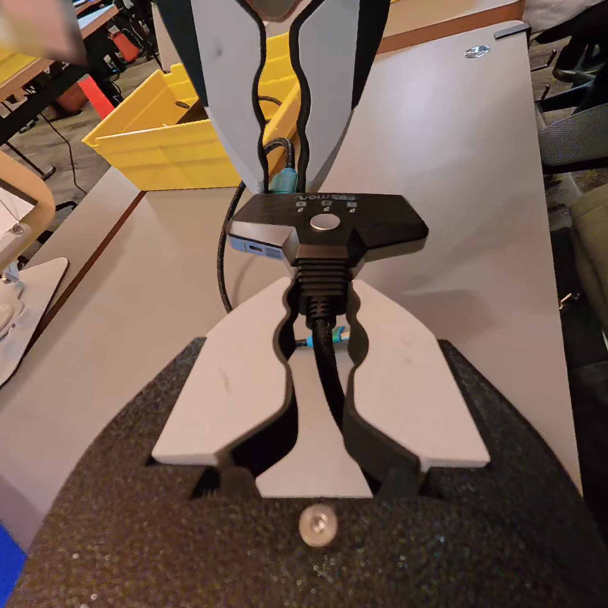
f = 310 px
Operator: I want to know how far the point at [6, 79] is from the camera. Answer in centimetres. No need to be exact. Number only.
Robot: 145
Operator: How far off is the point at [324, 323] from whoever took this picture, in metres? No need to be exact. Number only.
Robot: 0.12
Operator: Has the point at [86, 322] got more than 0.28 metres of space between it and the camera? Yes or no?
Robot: yes
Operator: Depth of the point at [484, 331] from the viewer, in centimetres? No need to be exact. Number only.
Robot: 24
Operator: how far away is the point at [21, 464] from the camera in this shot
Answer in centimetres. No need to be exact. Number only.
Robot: 33
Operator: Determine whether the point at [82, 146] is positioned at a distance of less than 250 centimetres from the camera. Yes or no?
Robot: no
